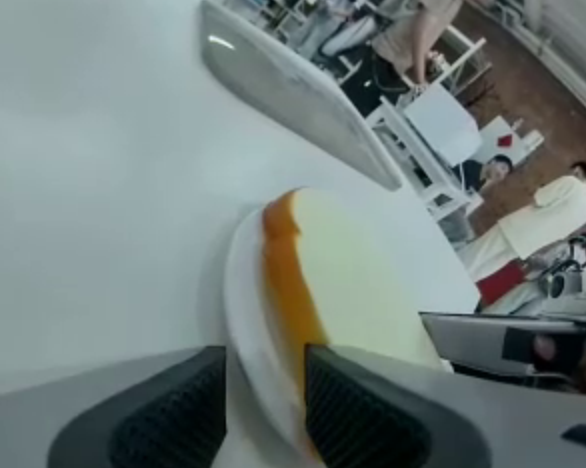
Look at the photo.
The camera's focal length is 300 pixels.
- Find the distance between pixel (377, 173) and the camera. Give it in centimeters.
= 42.9
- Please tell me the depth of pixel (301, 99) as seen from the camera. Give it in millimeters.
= 387
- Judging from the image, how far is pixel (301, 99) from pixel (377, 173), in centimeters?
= 15.3
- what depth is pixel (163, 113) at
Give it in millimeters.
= 173
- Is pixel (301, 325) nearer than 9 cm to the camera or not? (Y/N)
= N.
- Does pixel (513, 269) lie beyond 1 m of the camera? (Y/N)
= Y.
